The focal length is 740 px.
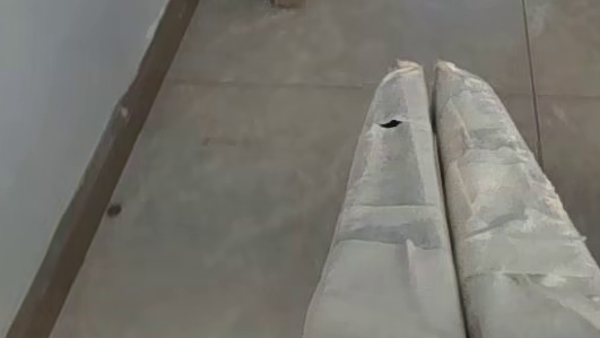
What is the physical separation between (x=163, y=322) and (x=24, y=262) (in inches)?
6.74

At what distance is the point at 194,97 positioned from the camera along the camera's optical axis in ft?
3.882

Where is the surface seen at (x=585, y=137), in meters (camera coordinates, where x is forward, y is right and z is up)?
(1.054, 0.421, 0.046)

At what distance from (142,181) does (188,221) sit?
0.345ft

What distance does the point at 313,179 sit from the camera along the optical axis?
3.419ft

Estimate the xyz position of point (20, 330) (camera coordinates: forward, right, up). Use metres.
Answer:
(0.853, -0.305, -0.177)

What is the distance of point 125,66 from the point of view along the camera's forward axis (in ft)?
3.608

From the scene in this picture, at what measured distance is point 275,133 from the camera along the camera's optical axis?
1.111 m

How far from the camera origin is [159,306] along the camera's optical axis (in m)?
0.921

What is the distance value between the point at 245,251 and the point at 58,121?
0.919 ft

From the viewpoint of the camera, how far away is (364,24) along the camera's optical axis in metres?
1.287

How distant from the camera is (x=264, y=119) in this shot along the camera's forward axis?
3.729ft

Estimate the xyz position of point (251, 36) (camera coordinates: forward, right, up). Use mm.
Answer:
(1283, -82, 230)

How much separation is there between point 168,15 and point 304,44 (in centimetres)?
23.1

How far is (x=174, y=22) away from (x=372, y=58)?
341mm

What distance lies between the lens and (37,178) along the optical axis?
87.7 centimetres

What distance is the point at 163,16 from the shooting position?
1.222m
